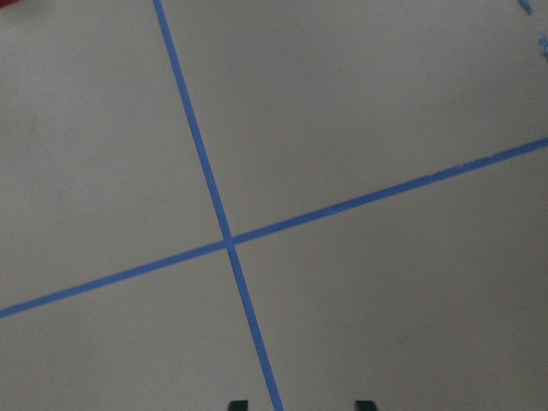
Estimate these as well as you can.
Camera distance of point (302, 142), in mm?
Approximately 452 mm.
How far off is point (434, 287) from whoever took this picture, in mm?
Approximately 416 mm.
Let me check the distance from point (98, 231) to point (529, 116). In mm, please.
Approximately 498 mm.
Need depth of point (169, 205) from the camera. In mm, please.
Approximately 462 mm.
